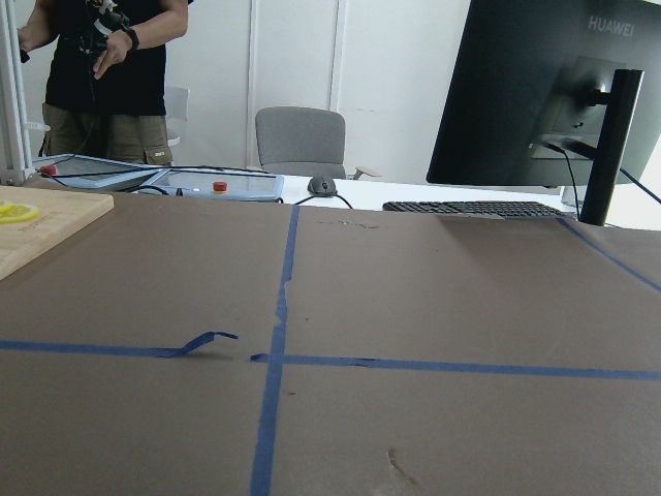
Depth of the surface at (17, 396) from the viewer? 27.3 centimeters
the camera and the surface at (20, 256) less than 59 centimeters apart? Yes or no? Yes
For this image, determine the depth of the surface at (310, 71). 241.6 centimeters
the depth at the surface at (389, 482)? 23.9 centimeters
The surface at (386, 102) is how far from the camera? 249.8 centimeters
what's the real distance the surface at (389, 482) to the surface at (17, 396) 21.5 centimeters
